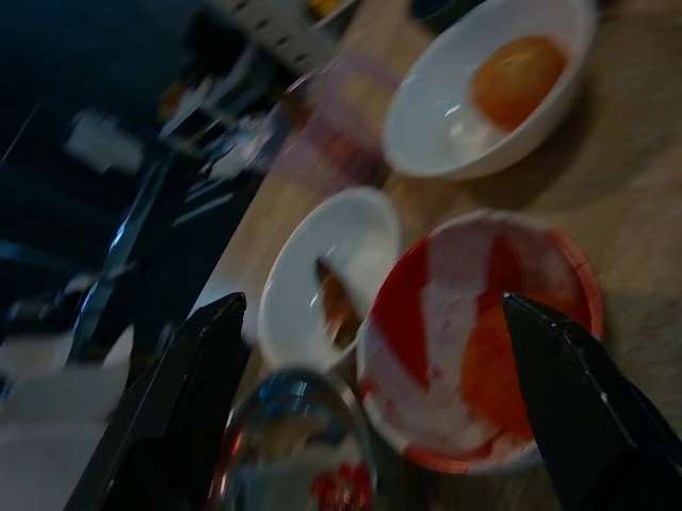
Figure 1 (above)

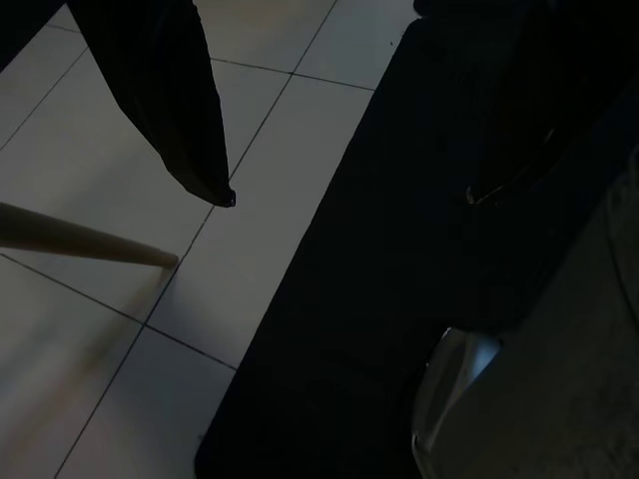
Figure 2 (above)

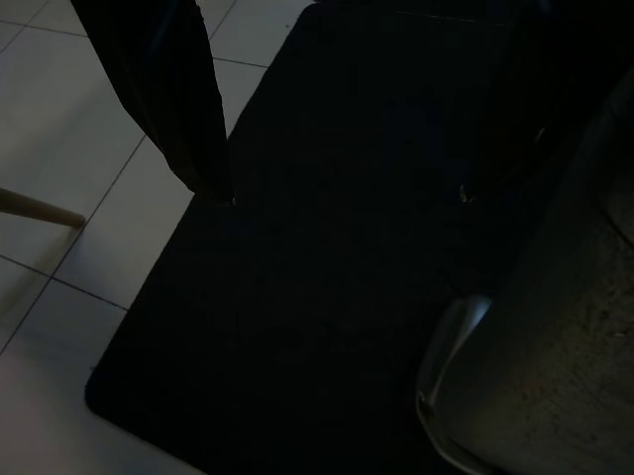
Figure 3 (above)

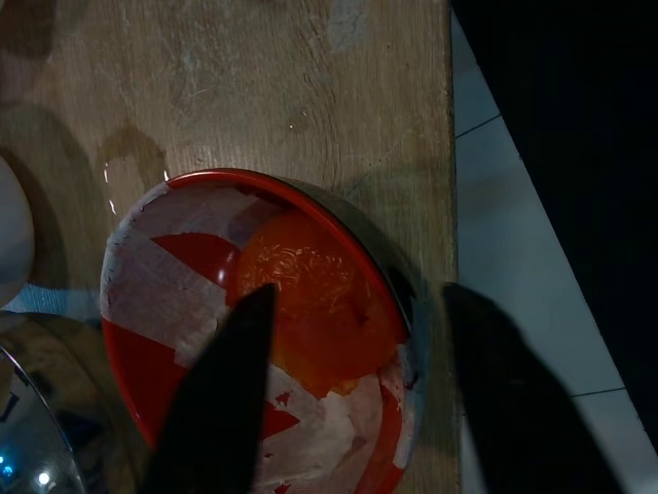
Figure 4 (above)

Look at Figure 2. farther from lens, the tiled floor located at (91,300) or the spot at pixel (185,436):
tiled floor located at (91,300)
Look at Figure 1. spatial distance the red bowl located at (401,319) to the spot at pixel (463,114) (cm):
17.4
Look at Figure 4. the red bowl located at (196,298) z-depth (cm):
19.4
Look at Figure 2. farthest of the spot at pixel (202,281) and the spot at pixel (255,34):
spot at pixel (255,34)
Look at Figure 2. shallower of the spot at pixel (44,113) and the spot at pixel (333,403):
spot at pixel (333,403)
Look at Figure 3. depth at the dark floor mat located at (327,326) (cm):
53.4
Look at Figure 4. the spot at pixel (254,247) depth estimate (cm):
17.6
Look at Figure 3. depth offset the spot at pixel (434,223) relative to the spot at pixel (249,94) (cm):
-18.2
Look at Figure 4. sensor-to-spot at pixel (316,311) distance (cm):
16.7
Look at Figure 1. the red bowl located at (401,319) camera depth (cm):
23.0
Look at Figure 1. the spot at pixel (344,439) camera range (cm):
24.7
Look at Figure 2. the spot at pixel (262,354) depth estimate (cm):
54.5
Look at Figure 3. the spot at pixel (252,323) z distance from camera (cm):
55.4
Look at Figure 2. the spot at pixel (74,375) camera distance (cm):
58.8
